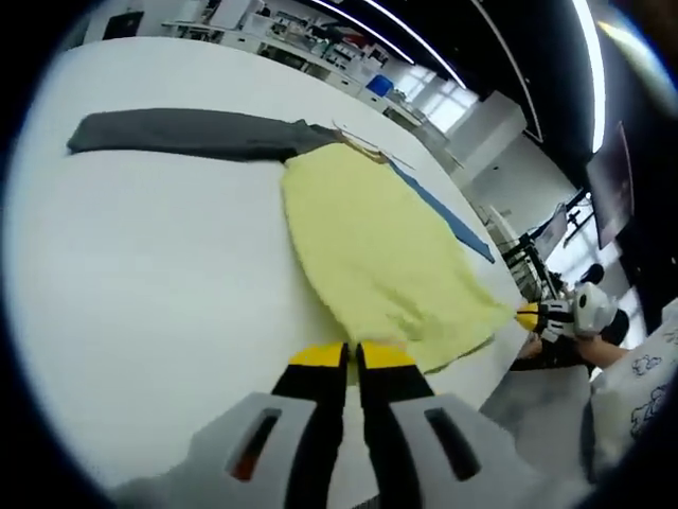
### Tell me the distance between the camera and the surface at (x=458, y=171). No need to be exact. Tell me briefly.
It's roughly 3798 millimetres from the lens.

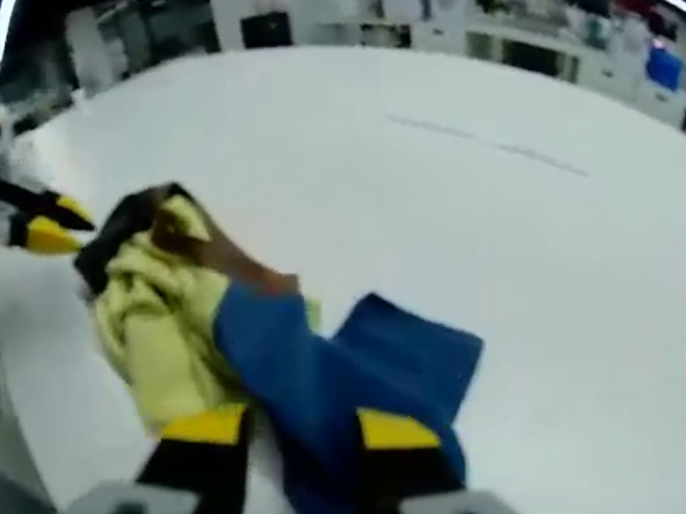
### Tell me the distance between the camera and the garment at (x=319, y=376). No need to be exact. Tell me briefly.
It's roughly 147 millimetres from the lens.

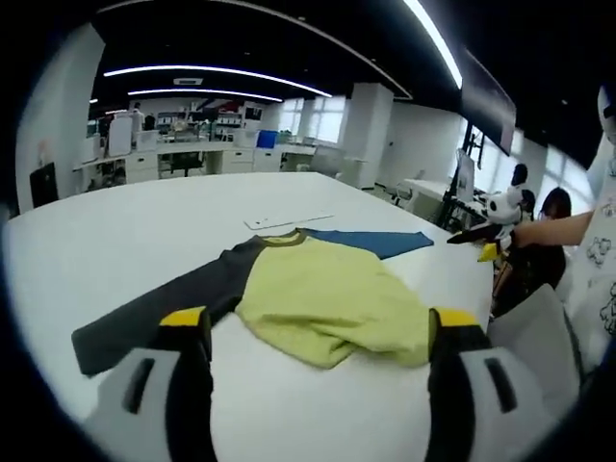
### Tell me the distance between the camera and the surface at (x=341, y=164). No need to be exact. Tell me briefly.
It's roughly 2863 millimetres from the lens.

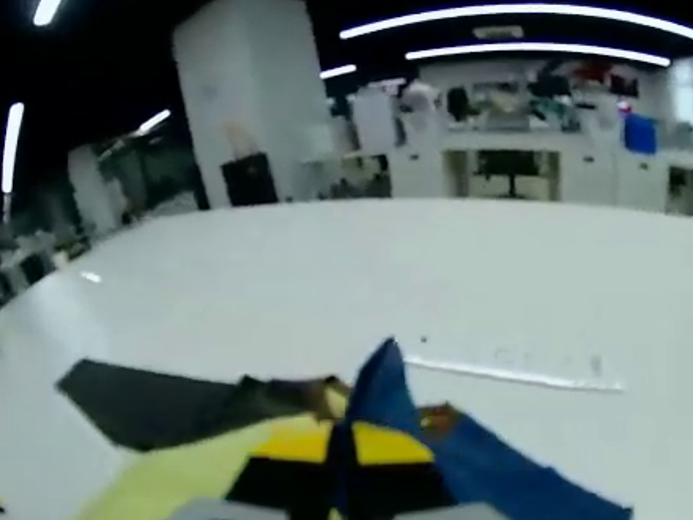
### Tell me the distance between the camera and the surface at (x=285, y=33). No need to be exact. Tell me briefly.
It's roughly 2630 millimetres from the lens.

